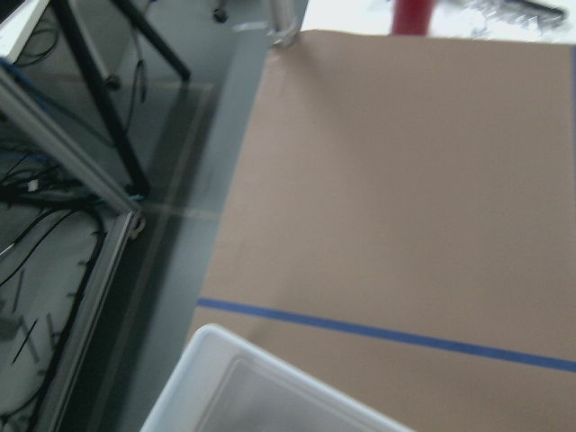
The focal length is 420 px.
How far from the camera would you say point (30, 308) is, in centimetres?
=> The camera is 126.3 centimetres from point (30, 308).
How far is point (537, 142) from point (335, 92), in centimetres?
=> Close to 24.6 centimetres.
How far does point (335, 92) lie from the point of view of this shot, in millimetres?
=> Somewhere near 543 millimetres.
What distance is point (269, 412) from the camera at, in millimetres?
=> Estimated at 406 millimetres.
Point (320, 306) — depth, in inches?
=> 17.3 inches or so.
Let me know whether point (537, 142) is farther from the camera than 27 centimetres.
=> yes
